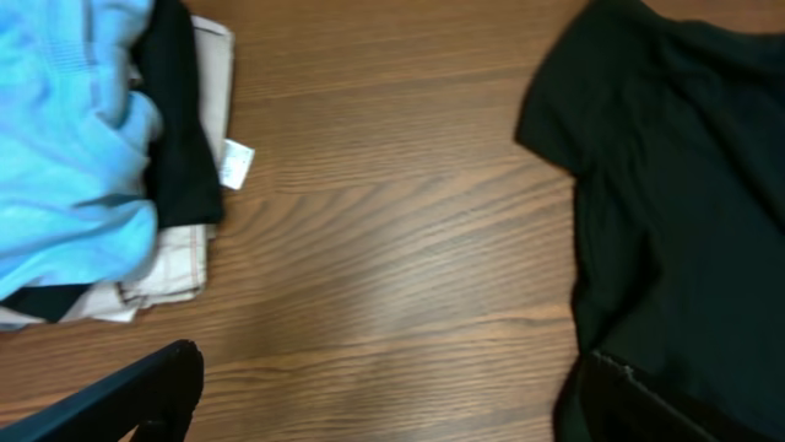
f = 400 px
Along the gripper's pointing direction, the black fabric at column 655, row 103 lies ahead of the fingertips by 293 mm.
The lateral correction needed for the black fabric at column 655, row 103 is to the right.
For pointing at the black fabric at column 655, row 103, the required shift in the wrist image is up.
